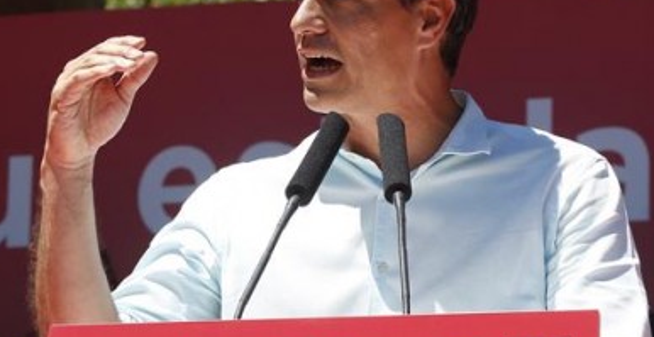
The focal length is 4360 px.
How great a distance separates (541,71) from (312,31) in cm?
927

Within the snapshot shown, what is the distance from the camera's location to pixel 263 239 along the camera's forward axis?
20.9 feet

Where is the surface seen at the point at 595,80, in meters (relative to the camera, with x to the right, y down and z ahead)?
(0.95, -0.31, 15.42)

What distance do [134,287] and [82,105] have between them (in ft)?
1.46

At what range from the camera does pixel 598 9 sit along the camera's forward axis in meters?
15.5

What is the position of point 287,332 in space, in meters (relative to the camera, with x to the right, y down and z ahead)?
(-0.05, 0.19, 4.96)

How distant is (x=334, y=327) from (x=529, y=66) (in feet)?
35.1

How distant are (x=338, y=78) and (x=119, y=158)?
9931mm

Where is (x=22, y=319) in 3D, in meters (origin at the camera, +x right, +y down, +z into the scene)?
(-1.12, 0.56, 16.08)

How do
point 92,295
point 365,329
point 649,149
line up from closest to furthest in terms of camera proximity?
1. point 365,329
2. point 92,295
3. point 649,149

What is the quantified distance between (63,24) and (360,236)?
32.9 feet

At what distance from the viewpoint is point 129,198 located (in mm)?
16067

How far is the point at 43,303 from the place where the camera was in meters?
5.89

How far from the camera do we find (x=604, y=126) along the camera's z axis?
602 inches

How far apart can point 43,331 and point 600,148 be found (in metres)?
9.43

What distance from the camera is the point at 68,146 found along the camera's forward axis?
19.5 feet

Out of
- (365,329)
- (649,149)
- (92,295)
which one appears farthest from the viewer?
(649,149)

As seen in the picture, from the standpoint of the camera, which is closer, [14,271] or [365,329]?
[365,329]

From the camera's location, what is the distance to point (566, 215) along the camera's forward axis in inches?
244

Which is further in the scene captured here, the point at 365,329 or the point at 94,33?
the point at 94,33

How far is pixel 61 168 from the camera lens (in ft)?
19.5

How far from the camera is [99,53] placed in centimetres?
592
